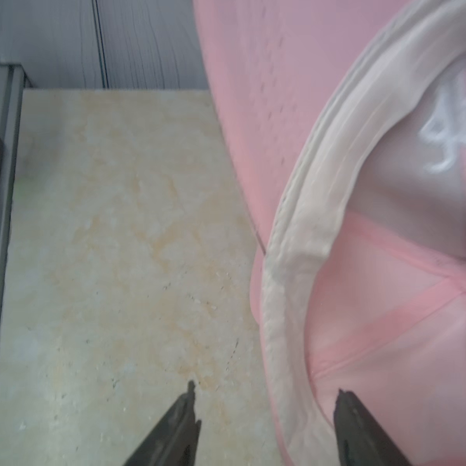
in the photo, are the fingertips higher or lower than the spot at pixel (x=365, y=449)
The fingertips are higher in the photo.
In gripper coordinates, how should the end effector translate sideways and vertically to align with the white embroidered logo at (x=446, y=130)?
The gripper should go 7.0 centimetres to the right and 8.1 centimetres up.
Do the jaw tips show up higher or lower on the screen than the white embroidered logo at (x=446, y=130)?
In the image, the jaw tips appear lower than the white embroidered logo at (x=446, y=130).
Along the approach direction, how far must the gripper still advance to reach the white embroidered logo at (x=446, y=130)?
Looks like 5.1 centimetres.
